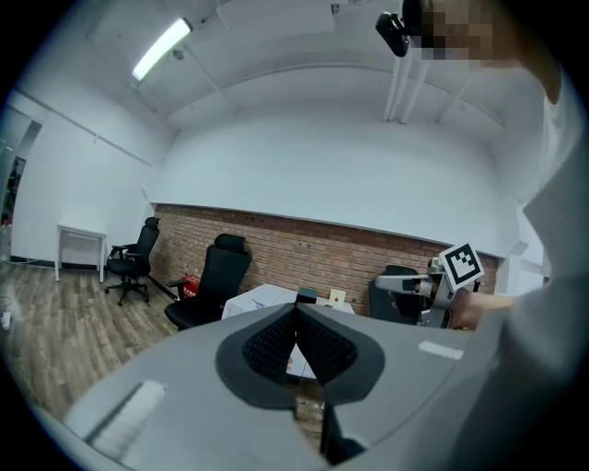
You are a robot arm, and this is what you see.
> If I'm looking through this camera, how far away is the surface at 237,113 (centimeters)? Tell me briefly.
Roughly 170.1 cm from the viewpoint.
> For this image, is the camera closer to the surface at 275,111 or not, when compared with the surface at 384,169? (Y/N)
N
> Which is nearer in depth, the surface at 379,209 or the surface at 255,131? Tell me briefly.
The closer one is the surface at 379,209.
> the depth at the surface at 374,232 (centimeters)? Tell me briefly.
The surface at 374,232 sits about 116.2 cm away.
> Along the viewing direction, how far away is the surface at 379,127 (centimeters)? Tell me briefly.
Estimated at 115.4 cm.
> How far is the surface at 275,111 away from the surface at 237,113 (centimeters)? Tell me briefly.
The distance is about 71.4 cm.
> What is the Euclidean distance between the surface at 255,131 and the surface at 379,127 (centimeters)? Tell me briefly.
Roughly 149.3 cm in a straight line.
